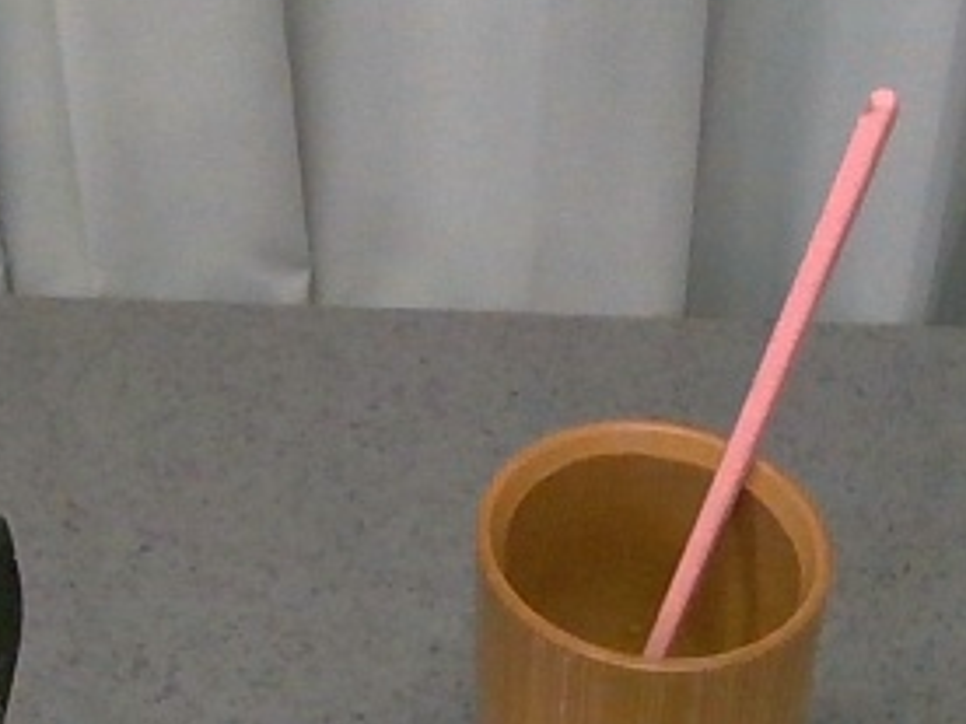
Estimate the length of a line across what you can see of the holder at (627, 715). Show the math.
True size ~ 7.5 cm
Endpoints: (481, 715), (806, 715)
Size in the image = 806 - 481 = 325 px
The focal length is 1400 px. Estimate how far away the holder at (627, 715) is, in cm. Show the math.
Distance from the camera = focal length * true size / size in the image = 1400 * 7.5 / 325 = 32.3 cm
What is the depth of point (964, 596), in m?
0.481
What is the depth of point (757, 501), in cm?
34.0
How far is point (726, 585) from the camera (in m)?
0.353
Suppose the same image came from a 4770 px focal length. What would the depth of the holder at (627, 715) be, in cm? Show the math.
Distance from the camera = focal length * true size / size in the image = 4770 * 7.5 / 325 = 110.1 cm
